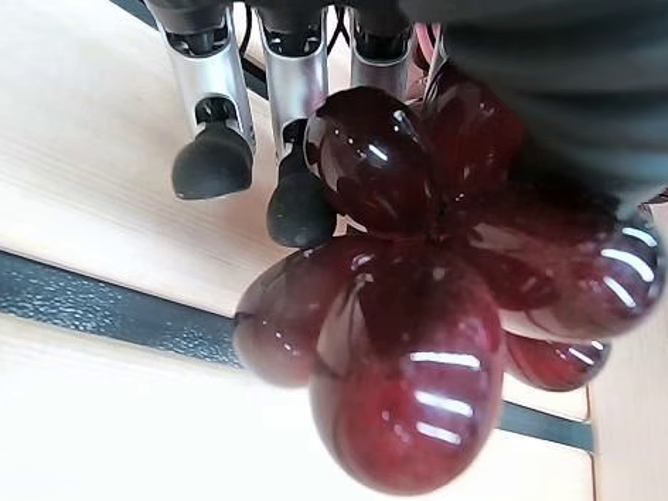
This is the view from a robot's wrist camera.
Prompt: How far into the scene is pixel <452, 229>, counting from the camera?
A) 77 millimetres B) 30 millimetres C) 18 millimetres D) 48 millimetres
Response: A

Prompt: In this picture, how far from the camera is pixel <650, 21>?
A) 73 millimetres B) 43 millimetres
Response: B

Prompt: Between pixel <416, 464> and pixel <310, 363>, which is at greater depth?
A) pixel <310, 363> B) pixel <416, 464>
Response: A

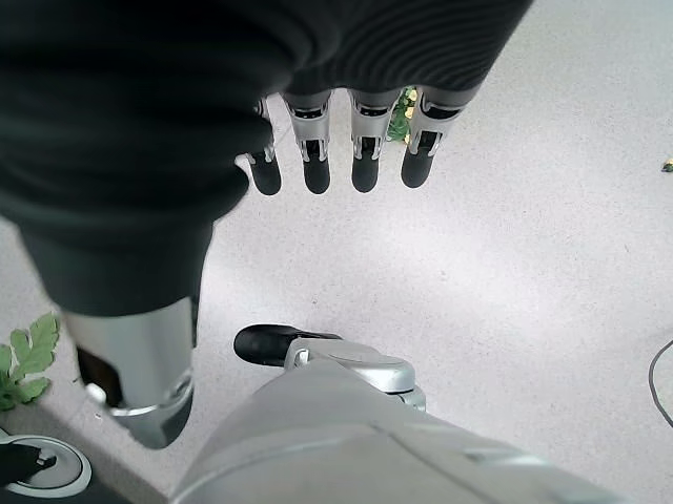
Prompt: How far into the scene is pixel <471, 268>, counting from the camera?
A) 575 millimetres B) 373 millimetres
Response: A

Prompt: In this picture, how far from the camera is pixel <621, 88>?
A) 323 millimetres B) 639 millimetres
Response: B

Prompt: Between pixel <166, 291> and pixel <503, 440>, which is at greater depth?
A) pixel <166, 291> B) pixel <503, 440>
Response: B

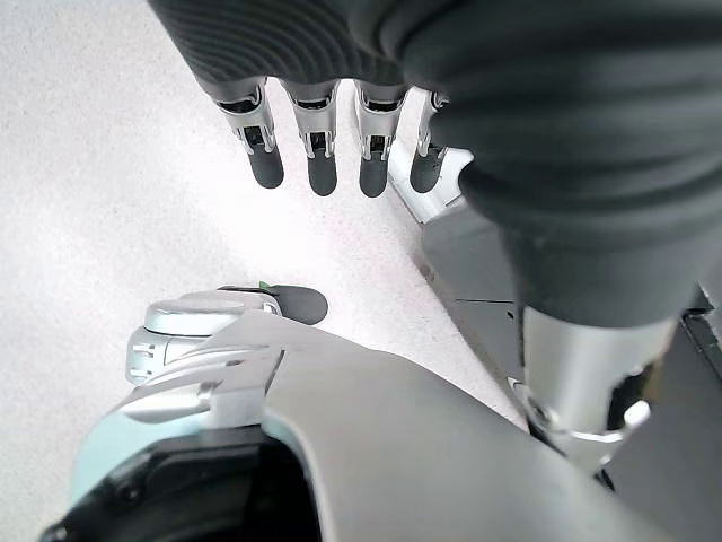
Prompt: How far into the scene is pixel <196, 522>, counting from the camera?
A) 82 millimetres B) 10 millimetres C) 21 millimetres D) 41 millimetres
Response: A

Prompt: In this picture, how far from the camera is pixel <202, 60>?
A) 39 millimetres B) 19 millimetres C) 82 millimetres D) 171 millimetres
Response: C

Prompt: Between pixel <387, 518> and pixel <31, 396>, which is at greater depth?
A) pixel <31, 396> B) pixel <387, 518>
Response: A

